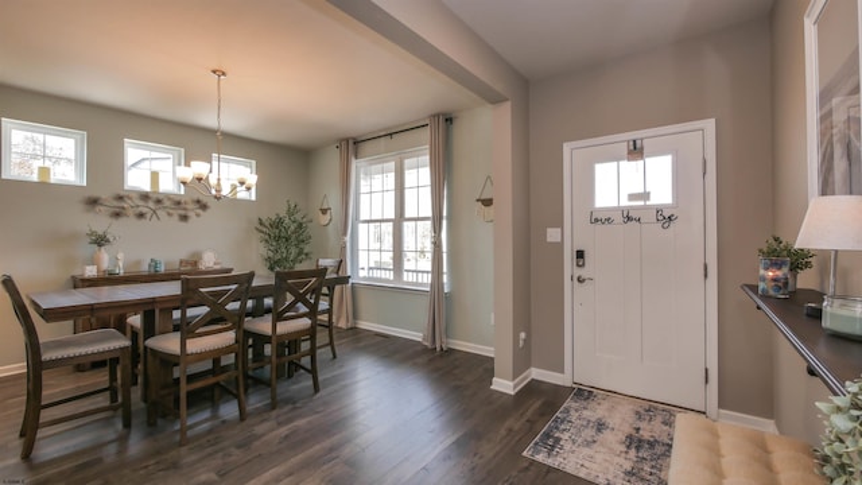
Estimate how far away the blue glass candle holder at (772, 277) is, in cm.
150.7
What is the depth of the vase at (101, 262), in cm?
376.0
